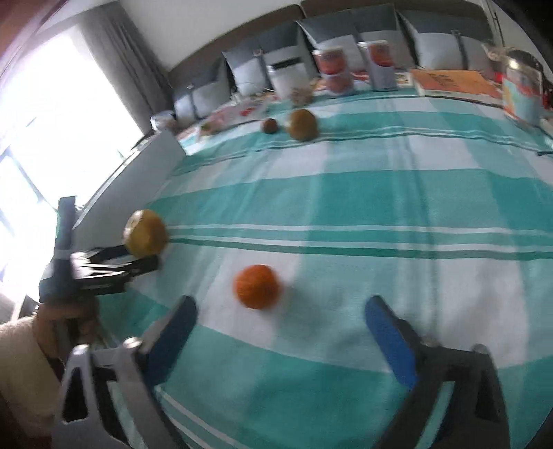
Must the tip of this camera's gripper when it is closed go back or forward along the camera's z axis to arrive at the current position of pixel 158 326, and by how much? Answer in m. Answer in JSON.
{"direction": "back", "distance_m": 0.057}

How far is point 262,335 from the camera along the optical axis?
0.130 m

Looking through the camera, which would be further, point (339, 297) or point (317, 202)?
point (317, 202)

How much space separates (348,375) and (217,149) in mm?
438

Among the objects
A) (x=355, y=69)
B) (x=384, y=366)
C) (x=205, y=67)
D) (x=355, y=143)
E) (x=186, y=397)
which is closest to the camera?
(x=384, y=366)

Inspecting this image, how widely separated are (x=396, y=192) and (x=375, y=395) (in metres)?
0.155

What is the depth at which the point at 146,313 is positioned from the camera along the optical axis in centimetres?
18.2

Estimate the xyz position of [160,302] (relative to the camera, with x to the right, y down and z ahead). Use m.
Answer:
(-0.120, 0.066, 0.184)

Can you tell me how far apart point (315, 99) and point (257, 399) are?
52.4 cm

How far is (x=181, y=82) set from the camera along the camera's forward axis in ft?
4.088

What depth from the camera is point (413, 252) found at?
12.4 cm

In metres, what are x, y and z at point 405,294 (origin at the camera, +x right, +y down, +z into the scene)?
(0.076, 0.035, 0.111)

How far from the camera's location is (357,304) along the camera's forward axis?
12.0 cm

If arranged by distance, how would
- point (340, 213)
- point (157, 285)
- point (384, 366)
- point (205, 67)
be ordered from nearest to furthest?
point (384, 366)
point (340, 213)
point (157, 285)
point (205, 67)

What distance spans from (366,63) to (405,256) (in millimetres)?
432

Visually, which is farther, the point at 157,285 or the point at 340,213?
the point at 157,285

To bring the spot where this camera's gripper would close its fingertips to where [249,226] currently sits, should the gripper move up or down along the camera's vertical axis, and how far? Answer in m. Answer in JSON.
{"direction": "up", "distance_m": 0.047}

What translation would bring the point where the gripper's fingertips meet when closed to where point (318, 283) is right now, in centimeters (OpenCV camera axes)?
(2.5, -0.5, 1.1)

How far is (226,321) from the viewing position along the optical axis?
146 mm

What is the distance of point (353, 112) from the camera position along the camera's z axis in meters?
0.297

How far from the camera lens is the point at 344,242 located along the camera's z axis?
152mm

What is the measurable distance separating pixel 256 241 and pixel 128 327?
7.04 inches

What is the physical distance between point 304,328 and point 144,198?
0.410 metres

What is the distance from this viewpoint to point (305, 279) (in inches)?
5.76

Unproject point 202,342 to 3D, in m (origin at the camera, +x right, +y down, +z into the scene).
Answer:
(-0.059, 0.080, 0.141)

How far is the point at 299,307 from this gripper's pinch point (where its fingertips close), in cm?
1.6
